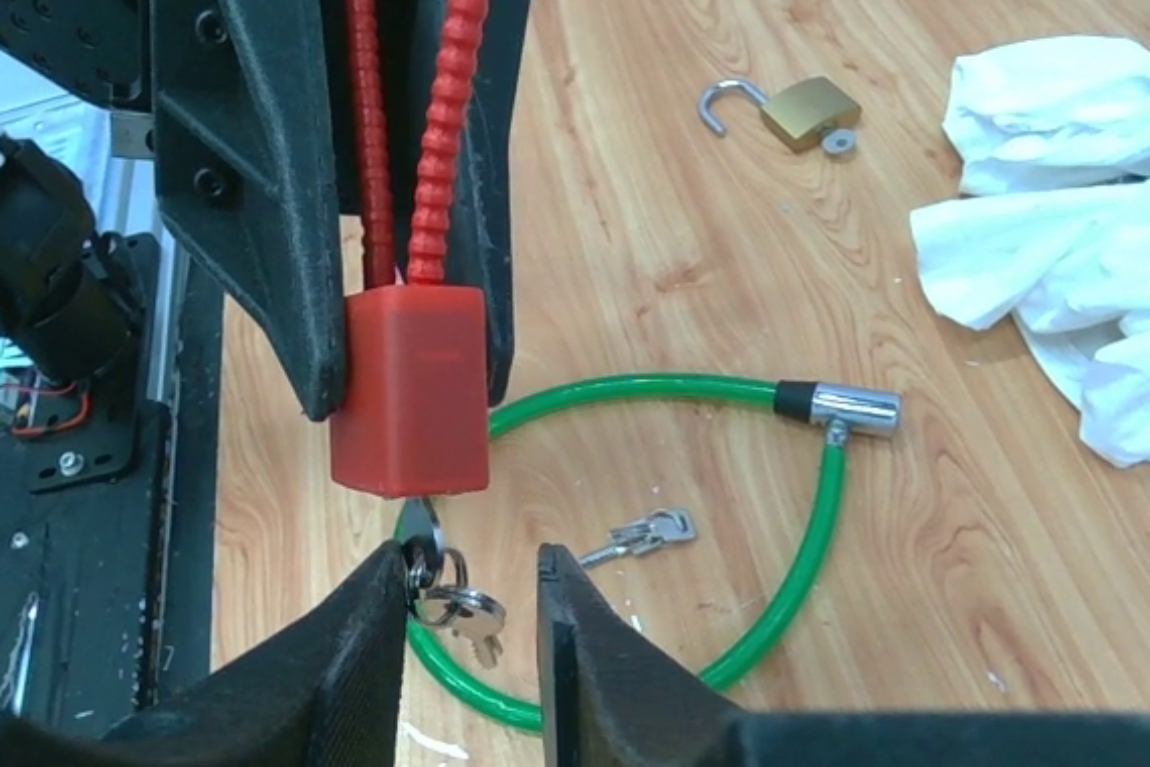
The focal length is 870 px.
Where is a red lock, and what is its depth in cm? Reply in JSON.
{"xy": [408, 424], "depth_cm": 12.6}
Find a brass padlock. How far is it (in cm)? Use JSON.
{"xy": [812, 114], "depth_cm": 53.6}
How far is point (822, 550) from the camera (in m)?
0.395
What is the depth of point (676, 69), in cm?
60.3
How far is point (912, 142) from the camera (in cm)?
52.6
